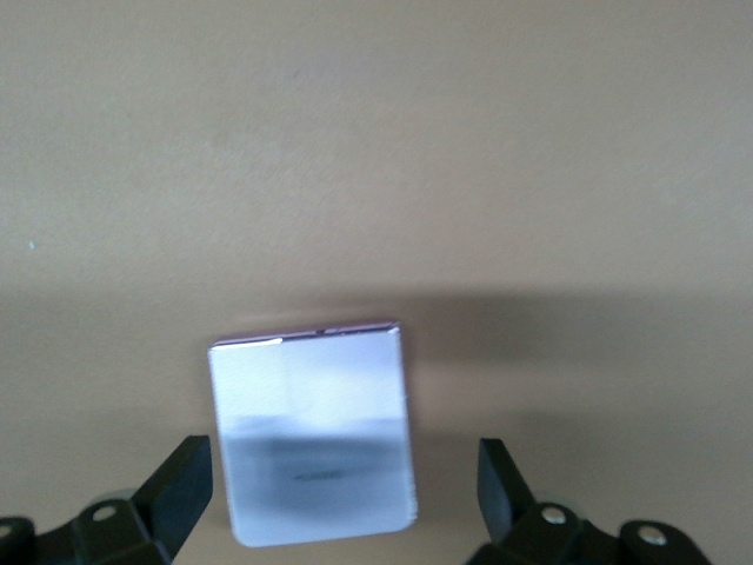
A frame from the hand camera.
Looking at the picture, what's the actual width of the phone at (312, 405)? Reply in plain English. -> Around 7.2 centimeters across.
